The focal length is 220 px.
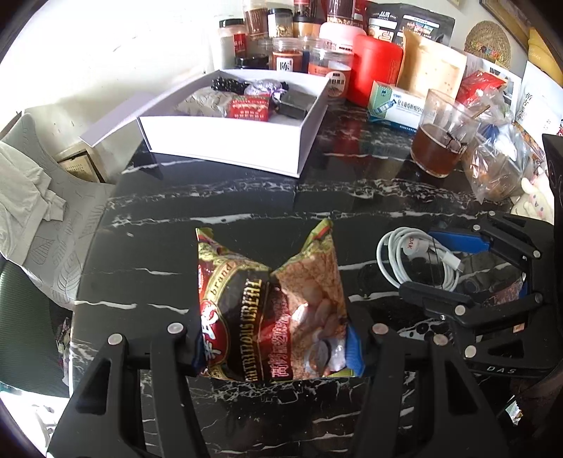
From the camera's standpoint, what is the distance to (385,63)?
281 mm

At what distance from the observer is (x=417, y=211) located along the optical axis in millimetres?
212

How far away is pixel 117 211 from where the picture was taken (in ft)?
0.675

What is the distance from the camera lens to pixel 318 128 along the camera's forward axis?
0.973 feet

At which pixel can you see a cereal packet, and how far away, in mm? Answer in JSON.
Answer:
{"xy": [271, 307], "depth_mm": 78}

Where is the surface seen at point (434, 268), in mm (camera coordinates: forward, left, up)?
(169, -150, -38)

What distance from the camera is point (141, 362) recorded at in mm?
60

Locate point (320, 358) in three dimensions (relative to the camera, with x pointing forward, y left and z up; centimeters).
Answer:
(7.8, -1.7, -5.4)

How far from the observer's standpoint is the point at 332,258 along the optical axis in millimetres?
90

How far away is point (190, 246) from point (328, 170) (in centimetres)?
17.2

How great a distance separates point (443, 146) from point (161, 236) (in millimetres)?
345

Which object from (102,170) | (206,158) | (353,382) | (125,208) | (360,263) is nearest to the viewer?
(353,382)

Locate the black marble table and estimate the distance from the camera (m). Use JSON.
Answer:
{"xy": [218, 197], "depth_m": 0.216}

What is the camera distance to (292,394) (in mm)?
116

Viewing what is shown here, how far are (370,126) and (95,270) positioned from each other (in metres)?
0.443

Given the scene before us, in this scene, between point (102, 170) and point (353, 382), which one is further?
point (102, 170)

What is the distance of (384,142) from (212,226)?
28.1 centimetres

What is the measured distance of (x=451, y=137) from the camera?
190 mm
